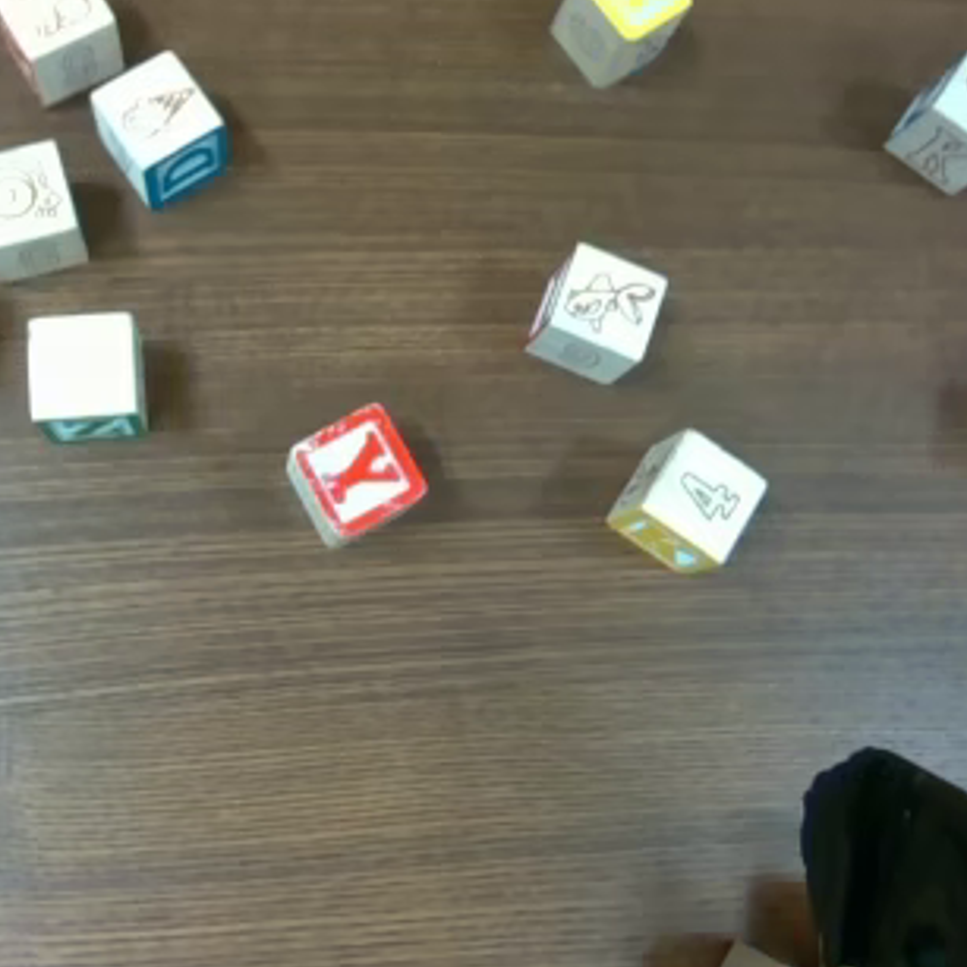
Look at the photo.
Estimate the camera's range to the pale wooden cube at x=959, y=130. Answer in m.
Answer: 0.339
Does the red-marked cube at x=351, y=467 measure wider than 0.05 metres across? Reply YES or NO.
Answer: NO
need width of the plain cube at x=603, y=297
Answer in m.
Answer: 0.033
